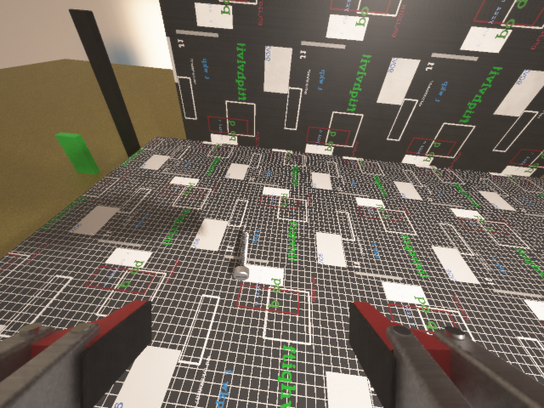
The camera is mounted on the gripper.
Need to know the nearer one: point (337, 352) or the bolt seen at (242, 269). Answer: point (337, 352)
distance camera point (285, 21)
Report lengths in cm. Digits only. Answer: 52.0
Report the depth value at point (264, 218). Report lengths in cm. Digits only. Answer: 35.1
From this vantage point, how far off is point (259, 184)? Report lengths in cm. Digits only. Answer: 42.2
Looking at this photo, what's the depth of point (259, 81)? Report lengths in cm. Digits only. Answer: 60.7
